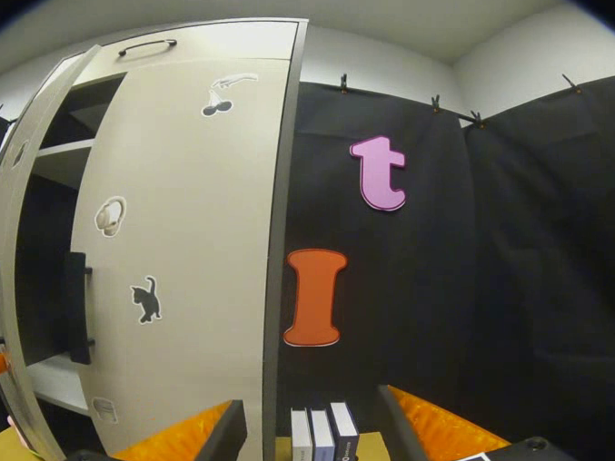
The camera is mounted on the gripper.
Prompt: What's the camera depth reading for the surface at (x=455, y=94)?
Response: ~116.5 cm

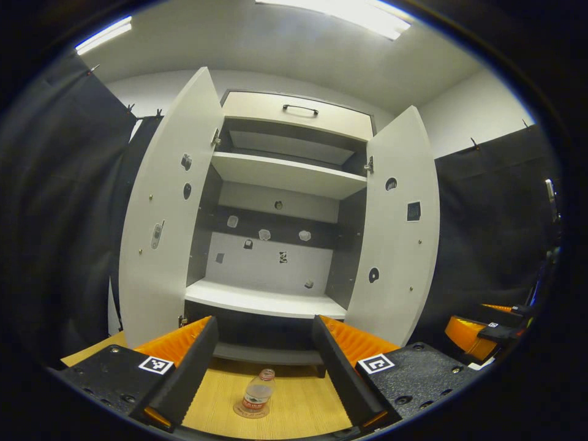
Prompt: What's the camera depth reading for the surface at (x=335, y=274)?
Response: ~70.7 cm

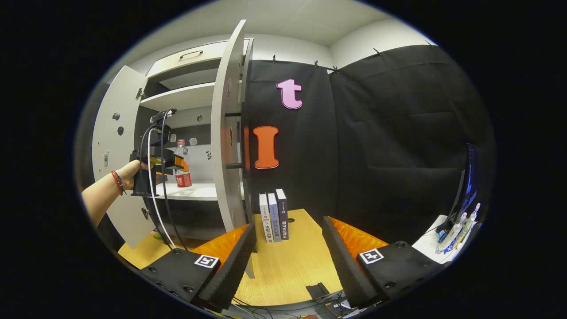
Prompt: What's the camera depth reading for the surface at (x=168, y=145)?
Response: ~56.0 cm

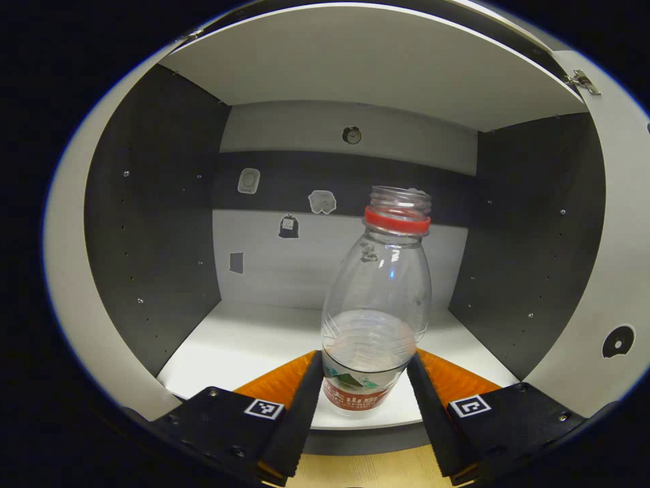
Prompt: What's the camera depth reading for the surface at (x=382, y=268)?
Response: ~8.9 cm

